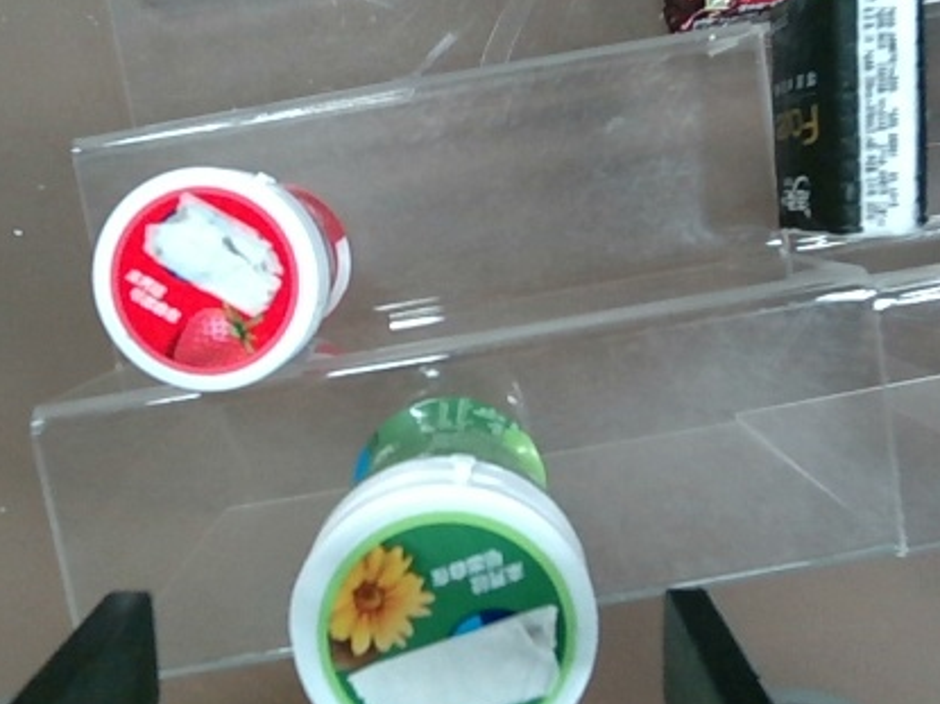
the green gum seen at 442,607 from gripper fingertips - 0.6cm
